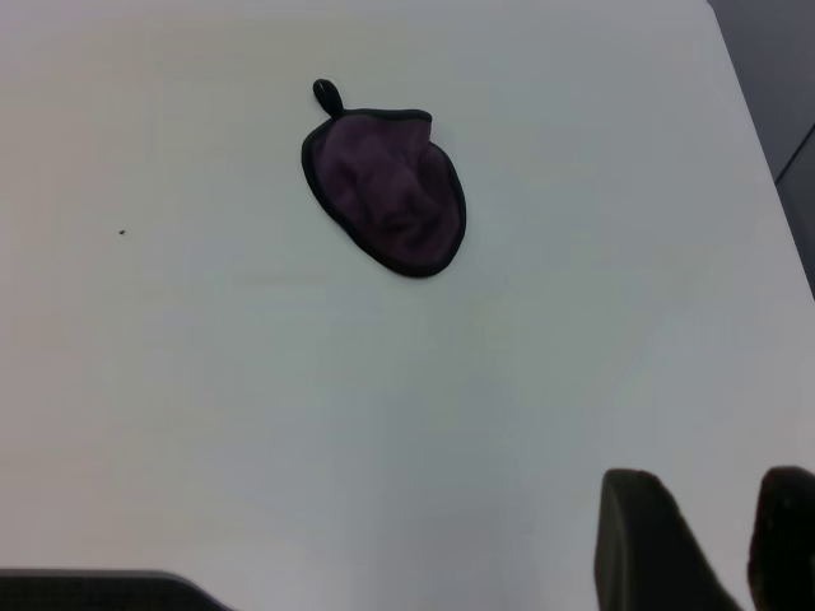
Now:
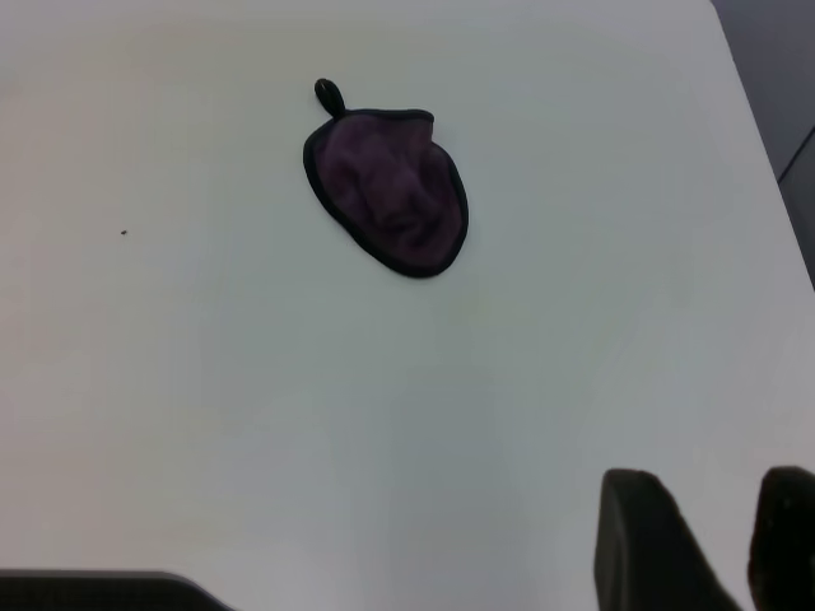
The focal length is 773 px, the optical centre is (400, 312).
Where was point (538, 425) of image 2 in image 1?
[536, 425]
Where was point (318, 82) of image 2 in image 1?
[317, 82]
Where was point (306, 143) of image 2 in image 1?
[304, 143]
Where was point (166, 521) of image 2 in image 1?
[163, 521]
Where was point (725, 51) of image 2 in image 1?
[723, 51]
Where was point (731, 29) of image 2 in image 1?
[729, 30]
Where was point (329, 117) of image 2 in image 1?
[327, 117]
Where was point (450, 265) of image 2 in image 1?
[448, 264]
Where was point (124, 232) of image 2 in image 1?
[121, 231]
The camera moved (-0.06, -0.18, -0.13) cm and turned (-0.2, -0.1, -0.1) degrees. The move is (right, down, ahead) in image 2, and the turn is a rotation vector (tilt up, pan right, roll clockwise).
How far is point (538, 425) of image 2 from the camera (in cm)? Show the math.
In image 1: (536, 425)
Lens distortion: small
Without the rotation = (536, 425) rotated by (0.2, 0.1, 0.1) degrees = (537, 423)
Shift in y = 423 - 425 = -2 px, too small to triangulate
Estimated depth: about 52.3 cm
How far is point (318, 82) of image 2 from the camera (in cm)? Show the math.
In image 1: (317, 82)
Lens distortion: small
Without the rotation = (317, 82) rotated by (0.2, 0.1, 0.1) degrees = (319, 79)
Shift in y = 79 - 82 = -3 px, too small to triangulate
Estimated depth: about 66.7 cm
